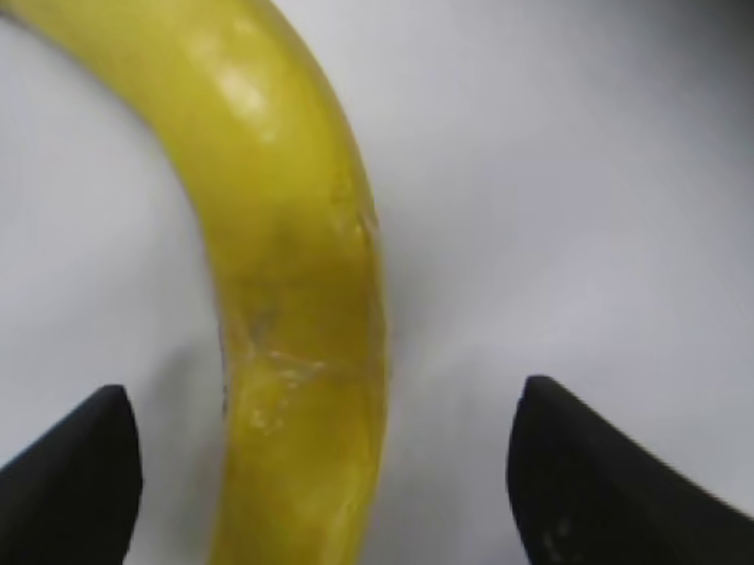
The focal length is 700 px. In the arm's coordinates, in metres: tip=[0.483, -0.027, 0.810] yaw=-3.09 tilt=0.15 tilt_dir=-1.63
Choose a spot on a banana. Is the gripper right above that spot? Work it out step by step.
Banana: at (292, 306)
Spot straight below the gripper: (328, 419)
Error right in the picture ≈ -0.006 m
Error up in the picture ≈ 0.020 m
Picture right, in the arm's axes = (cos(yaw), sin(yaw)) = (cos(-3.09), sin(-3.09)) = (-0.999, -0.052)
Picture up, in the arm's axes = (-sin(yaw), cos(yaw)) = (0.052, -0.999)
Move = error right × picture right + error up × picture up = -0.006 × (-0.999, -0.052) + 0.020 × (0.052, -0.999) = (0.007, -0.020) m
New position = tip + move = (0.483, -0.027) + (0.007, -0.020) = (0.490, -0.047) m
Length of the move = √(0.007² + (-0.020)²) = 0.021 m
Lined up (within 0.02 m)? 0.021 ≥ 0.02, so no
